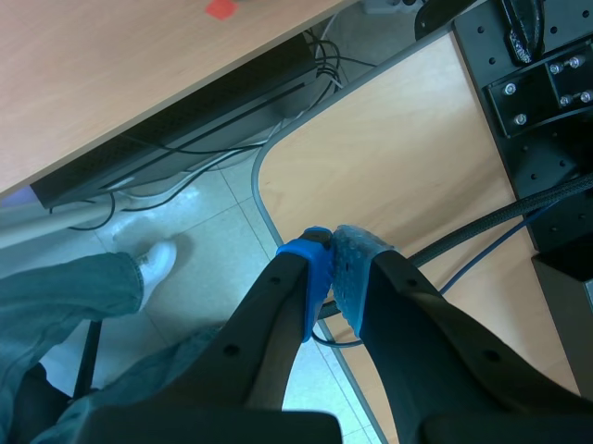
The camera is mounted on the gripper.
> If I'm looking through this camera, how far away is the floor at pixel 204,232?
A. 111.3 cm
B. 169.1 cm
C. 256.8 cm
A.
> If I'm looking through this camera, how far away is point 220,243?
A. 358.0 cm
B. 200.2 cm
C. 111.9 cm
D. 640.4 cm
C.
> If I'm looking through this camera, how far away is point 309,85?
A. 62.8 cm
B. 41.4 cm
A.
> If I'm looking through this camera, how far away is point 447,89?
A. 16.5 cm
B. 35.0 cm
B.
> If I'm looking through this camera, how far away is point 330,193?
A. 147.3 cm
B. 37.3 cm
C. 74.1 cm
B.
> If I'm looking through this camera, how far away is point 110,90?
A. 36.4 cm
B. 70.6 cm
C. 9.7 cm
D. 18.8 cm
A.
